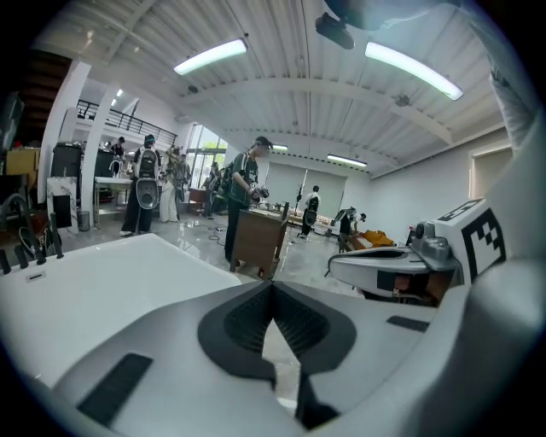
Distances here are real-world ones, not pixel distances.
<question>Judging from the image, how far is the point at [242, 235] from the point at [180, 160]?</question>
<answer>Approximately 7.3 ft</answer>
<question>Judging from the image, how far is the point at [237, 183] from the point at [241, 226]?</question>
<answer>Approximately 1.8 ft</answer>
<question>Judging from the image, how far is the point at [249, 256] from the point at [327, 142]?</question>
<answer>Approximately 12.1 ft</answer>
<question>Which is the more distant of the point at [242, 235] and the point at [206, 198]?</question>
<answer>The point at [206, 198]</answer>
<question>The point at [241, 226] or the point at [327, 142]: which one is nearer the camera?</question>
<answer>The point at [241, 226]</answer>
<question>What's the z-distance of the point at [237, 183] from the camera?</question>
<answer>Approximately 4.9 ft</answer>
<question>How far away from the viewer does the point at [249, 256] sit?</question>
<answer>Approximately 4.4 ft</answer>
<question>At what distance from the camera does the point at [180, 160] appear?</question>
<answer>Approximately 7.0 ft</answer>
